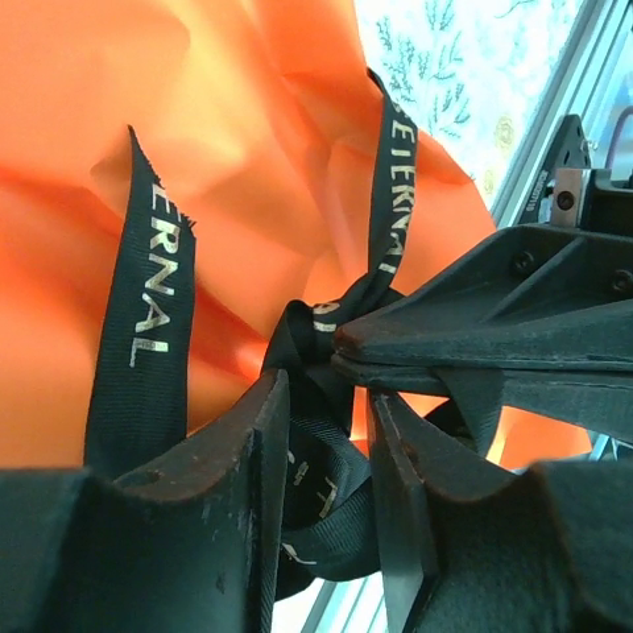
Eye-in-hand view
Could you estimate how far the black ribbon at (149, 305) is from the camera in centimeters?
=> About 13.3 cm.
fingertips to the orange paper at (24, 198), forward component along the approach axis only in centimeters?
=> About 2.0 cm.
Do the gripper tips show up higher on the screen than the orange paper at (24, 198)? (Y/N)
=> N.
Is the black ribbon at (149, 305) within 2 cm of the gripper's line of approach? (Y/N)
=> N.
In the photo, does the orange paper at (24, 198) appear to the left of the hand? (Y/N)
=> Y.
